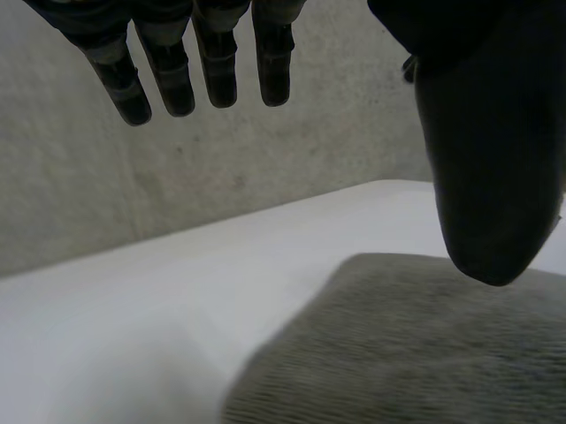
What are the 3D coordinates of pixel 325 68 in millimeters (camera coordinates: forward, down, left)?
(803, -341, -98)

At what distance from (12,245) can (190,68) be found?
1.357 feet

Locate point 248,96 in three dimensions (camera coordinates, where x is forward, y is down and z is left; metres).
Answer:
(0.708, -0.242, 0.071)

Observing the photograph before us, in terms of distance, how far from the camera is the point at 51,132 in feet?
1.751

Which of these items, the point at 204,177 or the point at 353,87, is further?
the point at 353,87

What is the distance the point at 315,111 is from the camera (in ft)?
2.653

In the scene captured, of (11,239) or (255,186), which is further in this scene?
(255,186)

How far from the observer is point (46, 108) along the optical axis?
525 mm

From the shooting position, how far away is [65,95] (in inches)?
21.09

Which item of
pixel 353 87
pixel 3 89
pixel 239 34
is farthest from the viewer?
pixel 353 87

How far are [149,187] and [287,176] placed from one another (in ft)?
1.006

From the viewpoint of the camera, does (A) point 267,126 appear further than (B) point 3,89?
Yes

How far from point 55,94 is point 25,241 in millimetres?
233

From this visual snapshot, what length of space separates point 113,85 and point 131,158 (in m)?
0.529

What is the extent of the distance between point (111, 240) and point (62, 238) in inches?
2.96

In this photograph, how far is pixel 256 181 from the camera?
754mm

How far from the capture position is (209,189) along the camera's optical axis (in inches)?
27.43

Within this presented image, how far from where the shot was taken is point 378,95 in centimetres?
91.3

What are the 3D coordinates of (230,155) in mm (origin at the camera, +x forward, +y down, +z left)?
(709, -123, 109)

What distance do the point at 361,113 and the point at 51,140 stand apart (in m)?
0.679

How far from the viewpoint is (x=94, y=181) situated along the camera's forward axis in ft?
1.901

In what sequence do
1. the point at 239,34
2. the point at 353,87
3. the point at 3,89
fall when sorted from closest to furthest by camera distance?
the point at 3,89, the point at 239,34, the point at 353,87

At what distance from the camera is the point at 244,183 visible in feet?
2.421
